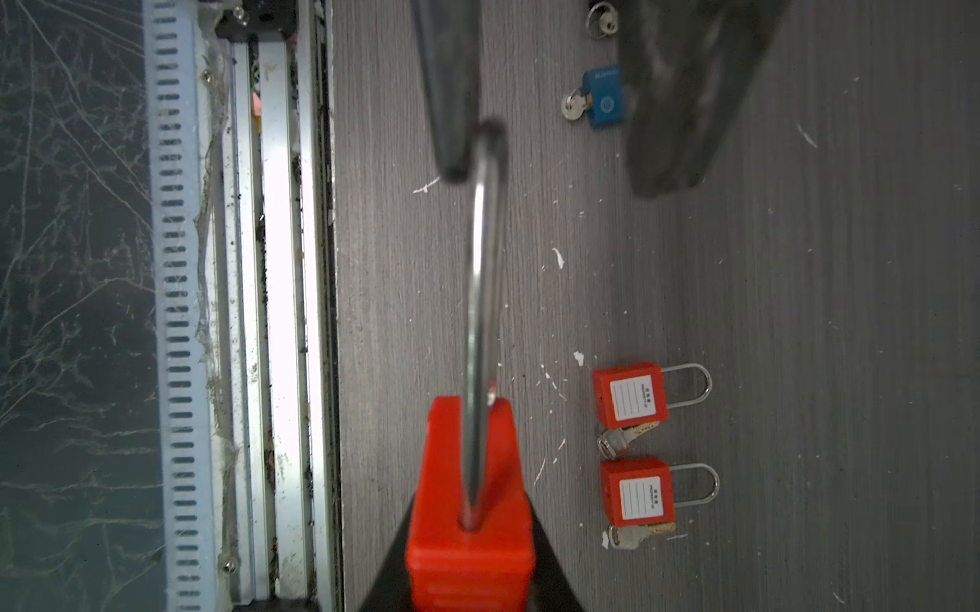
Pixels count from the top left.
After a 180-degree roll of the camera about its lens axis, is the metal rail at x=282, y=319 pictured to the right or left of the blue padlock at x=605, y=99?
Right
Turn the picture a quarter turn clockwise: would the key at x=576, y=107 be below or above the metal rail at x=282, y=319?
Below
